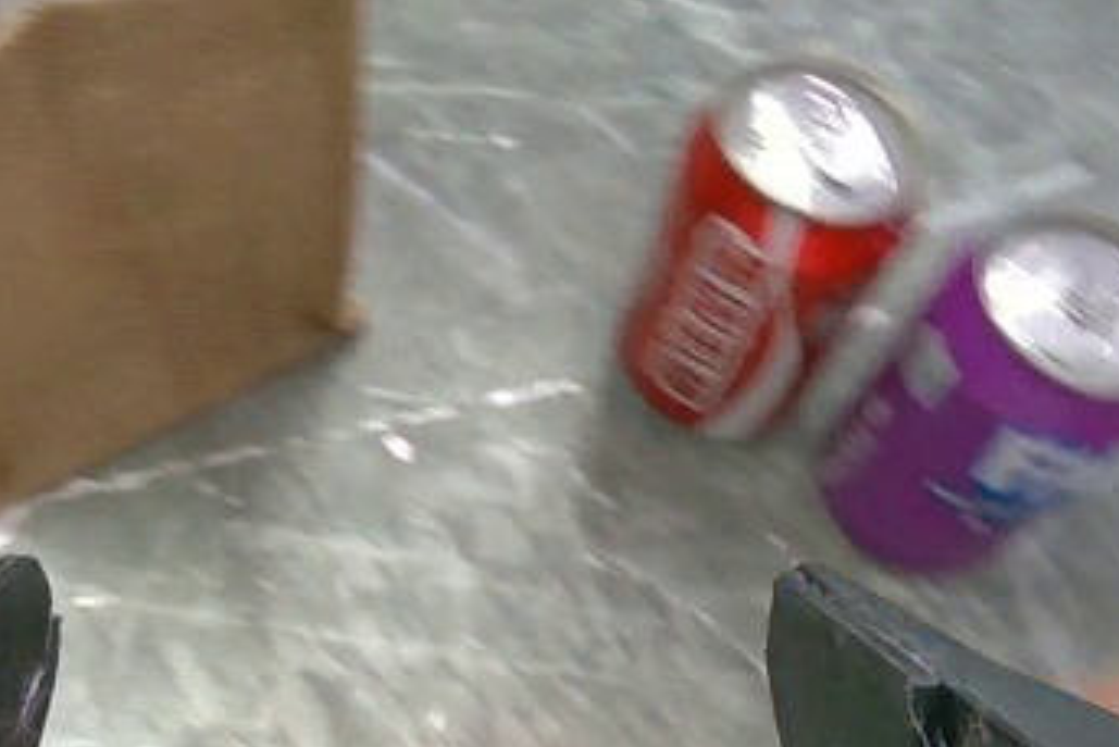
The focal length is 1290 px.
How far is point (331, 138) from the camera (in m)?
0.34
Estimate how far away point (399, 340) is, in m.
0.42
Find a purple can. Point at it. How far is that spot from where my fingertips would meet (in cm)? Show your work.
Where the fingertips would meet: at (431, 576), depth ~ 14.9 cm
Purple can: at (1045, 350), depth ~ 30.4 cm
Forward = object depth - fingertip depth = 30.4 - 14.9 = 15.5 cm
Right of the fingertips ~ 14.3 cm
Down from the fingertips ~ -3.6 cm
Straight-line distance = sqrt(forward**2 + right**2 + down**2) = sqrt(15.5**2 + 14.3**2 + (-3.6)**2) = 21.4 cm
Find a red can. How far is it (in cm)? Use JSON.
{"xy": [800, 181], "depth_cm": 31.8}
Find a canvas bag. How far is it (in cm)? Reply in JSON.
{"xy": [83, 203], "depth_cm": 32.1}
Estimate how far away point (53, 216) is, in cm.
31.4
